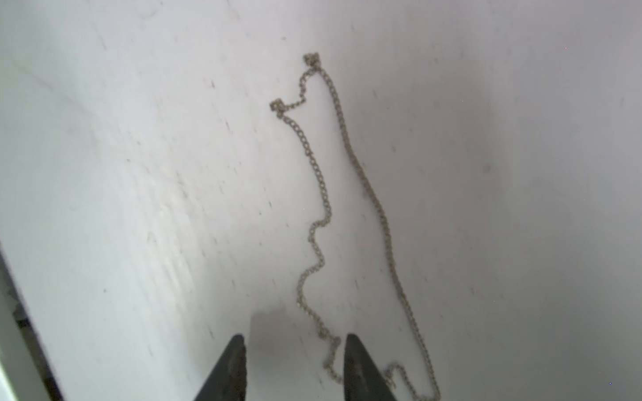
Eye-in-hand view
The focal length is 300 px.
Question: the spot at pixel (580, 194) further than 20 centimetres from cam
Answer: no

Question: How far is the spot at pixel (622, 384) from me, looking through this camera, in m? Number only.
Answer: 0.142

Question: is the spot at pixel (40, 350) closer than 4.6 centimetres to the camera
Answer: no

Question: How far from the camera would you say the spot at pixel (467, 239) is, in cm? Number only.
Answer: 12.1

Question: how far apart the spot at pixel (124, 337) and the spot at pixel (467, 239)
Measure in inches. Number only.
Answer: 5.1

